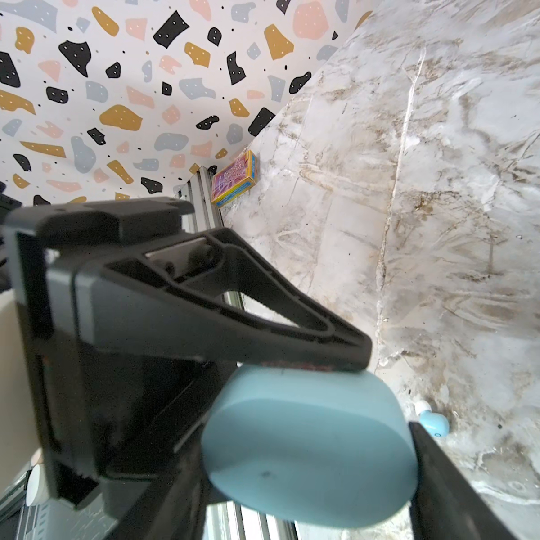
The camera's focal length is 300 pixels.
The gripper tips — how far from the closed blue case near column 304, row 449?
roughly 0.016m

